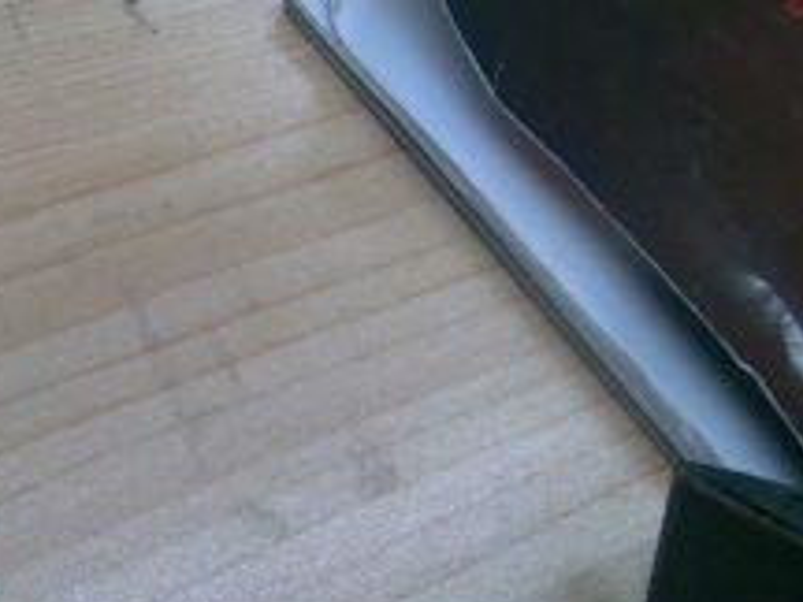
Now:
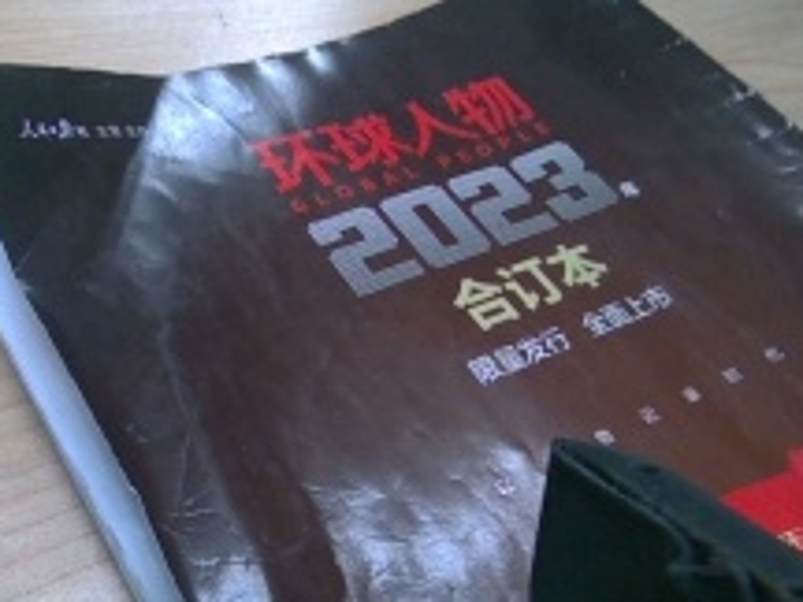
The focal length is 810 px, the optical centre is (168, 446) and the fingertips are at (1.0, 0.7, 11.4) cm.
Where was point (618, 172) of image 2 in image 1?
out of view
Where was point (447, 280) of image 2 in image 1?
out of view
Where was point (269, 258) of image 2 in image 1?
[782, 74]
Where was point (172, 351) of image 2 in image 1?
[714, 190]
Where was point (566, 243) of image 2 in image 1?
out of view
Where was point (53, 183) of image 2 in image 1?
out of view
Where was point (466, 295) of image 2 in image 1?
out of view
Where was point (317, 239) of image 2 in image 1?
out of view
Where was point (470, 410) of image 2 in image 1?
out of view
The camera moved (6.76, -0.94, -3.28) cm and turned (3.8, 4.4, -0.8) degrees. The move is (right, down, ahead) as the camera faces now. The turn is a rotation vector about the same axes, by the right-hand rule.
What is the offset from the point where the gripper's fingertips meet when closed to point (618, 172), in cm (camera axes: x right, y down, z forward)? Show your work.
Match in image 1: out of view, so can't triangulate
Depth ~ 19.5 cm
Right of the camera ~ 11.0 cm
Down from the camera ~ -6.7 cm
Offset = (right, down, depth) - fingertips = (11.0, -6.7, 19.5) - (1.0, 0.7, 11.4) = (10.0, -7.4, 8.1) cm
Would closing now pinch that exact spot? no
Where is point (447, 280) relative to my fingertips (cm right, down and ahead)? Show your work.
Match in image 1: out of view, so can't triangulate
Depth ~ 17.3 cm
Right of the camera = (x - centre x) * depth / focal length = (447 - 168) * 17.3 / 810 = 6.0 cm
Down from the camera = (y - centre y) * depth / focal length = (280 - 446) * 17.3 / 810 = -3.5 cm
Offset = (right, down, depth) - fingertips = (6.0, -3.5, 17.3) - (1.0, 0.7, 11.4) = (5.0, -4.2, 5.9) cm
Would closing now pinch that exact spot? no
